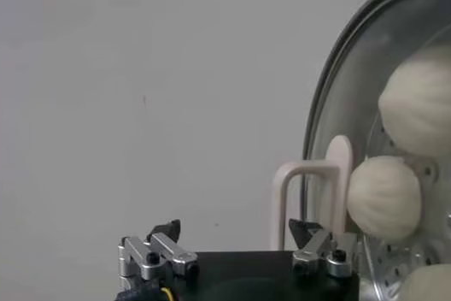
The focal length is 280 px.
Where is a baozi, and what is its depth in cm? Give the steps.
Location: (383, 198)
Edges: (384, 156), (384, 240)
Span in pixels = 240 - 156 = 84 px
True span: about 7.6 cm
Depth = focal length * true span / span in pixels = 280 * 7.6 / 84 = 25.3 cm
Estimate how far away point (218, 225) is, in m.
0.510
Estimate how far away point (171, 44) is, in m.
0.506
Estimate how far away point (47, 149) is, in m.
0.499
